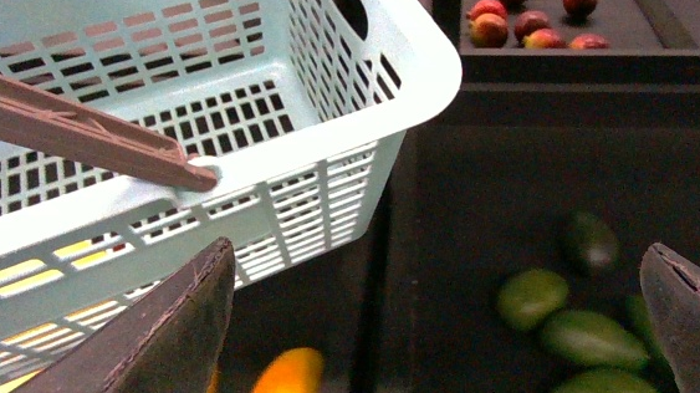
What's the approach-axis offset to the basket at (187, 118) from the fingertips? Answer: 32 cm
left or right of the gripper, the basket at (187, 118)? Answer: Left
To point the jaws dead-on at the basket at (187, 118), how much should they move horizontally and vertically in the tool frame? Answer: Left 20 cm, down 13 cm
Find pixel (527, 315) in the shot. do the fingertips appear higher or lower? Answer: Higher
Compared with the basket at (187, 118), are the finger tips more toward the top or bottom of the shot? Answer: Bottom
